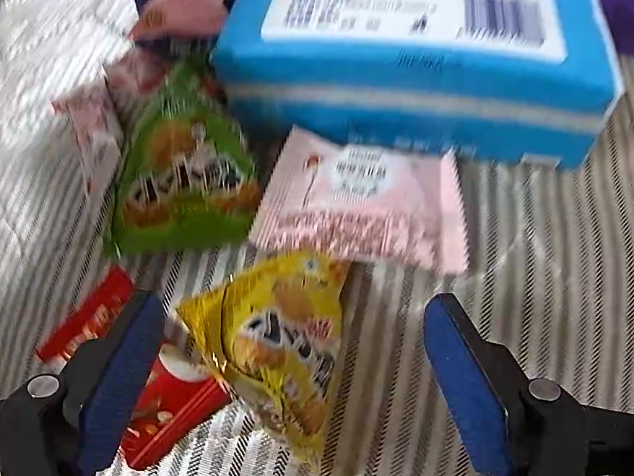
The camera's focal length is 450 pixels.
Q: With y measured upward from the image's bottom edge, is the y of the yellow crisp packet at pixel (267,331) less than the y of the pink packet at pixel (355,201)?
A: yes
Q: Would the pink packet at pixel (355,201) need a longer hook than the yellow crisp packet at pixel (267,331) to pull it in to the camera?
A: yes
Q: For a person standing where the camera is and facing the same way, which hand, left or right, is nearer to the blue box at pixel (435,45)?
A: right
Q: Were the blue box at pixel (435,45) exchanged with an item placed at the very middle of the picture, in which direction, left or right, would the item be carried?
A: right
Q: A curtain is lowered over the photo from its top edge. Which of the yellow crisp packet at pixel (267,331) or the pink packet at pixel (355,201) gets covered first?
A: the pink packet
